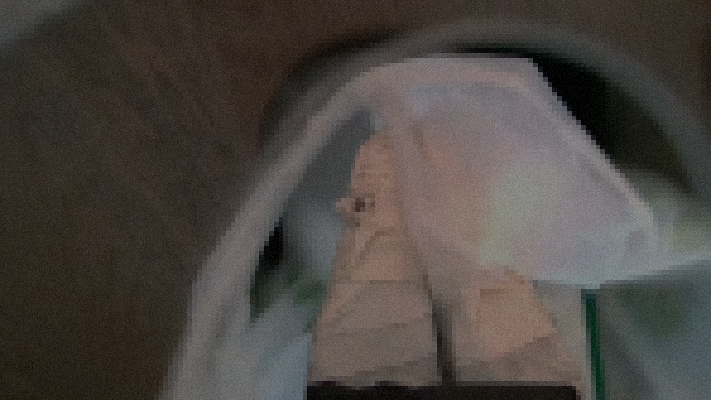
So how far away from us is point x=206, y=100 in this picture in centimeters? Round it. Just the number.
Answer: 47
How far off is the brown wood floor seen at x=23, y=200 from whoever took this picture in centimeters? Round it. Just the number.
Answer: 47
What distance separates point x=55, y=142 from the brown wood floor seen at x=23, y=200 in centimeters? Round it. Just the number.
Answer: 6
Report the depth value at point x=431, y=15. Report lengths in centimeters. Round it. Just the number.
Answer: 48
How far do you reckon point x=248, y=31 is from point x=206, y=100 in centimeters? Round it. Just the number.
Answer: 7
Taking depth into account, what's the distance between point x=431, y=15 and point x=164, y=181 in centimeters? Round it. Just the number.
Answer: 30
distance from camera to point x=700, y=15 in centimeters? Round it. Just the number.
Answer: 52
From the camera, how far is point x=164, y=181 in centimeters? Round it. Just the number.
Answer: 48
